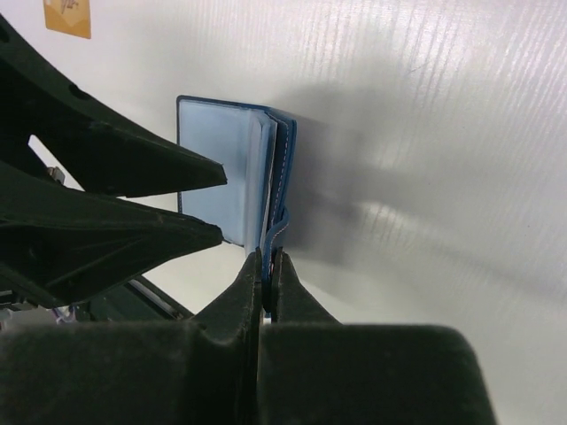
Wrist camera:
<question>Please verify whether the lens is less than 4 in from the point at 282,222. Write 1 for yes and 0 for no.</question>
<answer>0</answer>
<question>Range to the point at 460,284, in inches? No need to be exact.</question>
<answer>7 in</answer>
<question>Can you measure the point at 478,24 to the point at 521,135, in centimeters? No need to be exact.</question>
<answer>5 cm</answer>
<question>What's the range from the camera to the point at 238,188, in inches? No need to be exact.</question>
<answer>9 in</answer>
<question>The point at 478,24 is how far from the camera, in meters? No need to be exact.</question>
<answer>0.15 m</answer>
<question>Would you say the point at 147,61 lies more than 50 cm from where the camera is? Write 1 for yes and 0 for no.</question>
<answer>0</answer>
